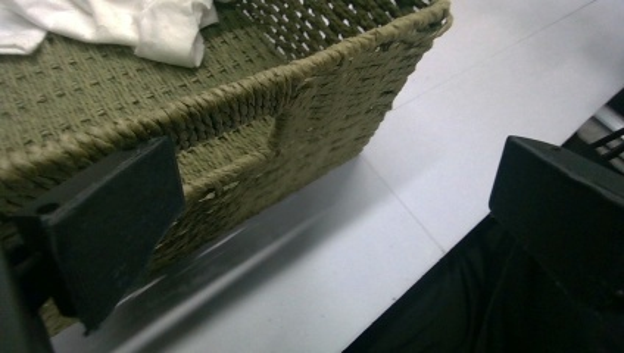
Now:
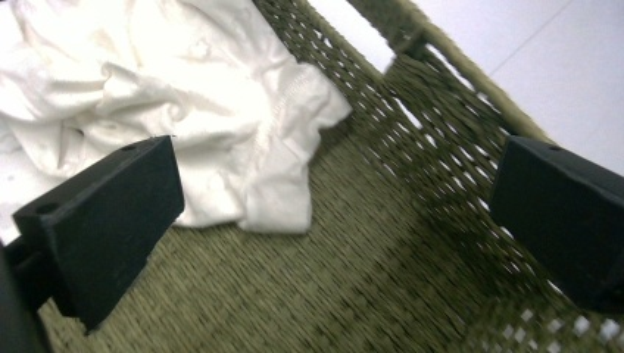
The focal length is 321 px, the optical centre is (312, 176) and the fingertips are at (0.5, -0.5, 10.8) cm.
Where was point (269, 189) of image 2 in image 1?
[163, 14]
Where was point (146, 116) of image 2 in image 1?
out of view
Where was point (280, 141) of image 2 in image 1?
out of view
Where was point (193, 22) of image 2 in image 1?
out of view
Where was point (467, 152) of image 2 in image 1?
out of view
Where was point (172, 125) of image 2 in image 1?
out of view
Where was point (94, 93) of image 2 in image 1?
out of view
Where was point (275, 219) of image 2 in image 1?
[165, 41]
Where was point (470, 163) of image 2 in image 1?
out of view
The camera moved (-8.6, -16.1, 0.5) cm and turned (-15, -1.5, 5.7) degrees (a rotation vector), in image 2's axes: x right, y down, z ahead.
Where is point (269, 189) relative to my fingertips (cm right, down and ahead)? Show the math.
Same point in image 1: (163, 14)
Lens distortion: small
With the camera's turn undone = (163, 14) rotated by (15, 1.5, -5.7) degrees = (124, -87)
Parallax in y = -87 − 189 = -276 px
Pixels from centre = -87 − 176 = -263 px
Depth = (focal length × move down − pixels from centre × move ahead) ÷ parallax = (321 × (-16.1) − (-263) × 0.5) ÷ (-276) = (-5168.1 − (-131.5)) ÷ (-276) = -5036.6 ÷ (-276) = 18.2 cm
Right of the camera = (x − centre x) × depth ÷ focal length = (269 − 312) × 18.2 ÷ 321 = -2.4 cm
Down from the camera = (y − centre y) × depth ÷ focal length = (189 − 176) × 18.2 ÷ 321 = 0.7 cm
From the fingertips = (right, down, depth) − fingertips = (-2.4, 0.7, 18.2) − (0.5, -0.5, 10.8) = (-2.9, 1.2, 7.4) cm
If I closed now, would that point be between the fingertips? no
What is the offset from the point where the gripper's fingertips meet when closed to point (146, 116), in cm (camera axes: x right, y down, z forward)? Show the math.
Same point in image 1: out of view, so can't triangulate
Depth by eye ≈ 17.5 cm
Right of the camera = (x − centre x) × depth ÷ focal length = (146 − 312) × 17.5 ÷ 321 = -9.0 cm
Down from the camera = (y − centre y) × depth ÷ focal length = (116 − 176) × 17.5 ÷ 321 = -3.3 cm
From the fingertips = (right, down, depth) − fingertips = (-9.0, -3.3, 17.5) − (0.5, -0.5, 10.8) = (-9.5, -2.8, 6.7) cm
If I closed now, would that point be between the fingertips? no
